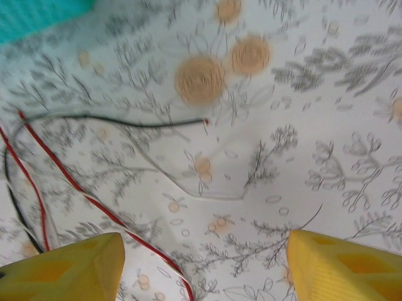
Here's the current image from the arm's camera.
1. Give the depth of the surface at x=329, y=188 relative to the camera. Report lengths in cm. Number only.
17
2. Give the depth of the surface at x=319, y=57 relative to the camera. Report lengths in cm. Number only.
17
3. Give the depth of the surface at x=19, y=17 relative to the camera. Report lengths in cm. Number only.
18
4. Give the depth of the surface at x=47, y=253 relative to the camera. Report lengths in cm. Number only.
7
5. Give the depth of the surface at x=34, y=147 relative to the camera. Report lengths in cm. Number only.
23
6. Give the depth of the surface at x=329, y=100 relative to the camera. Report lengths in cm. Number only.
17
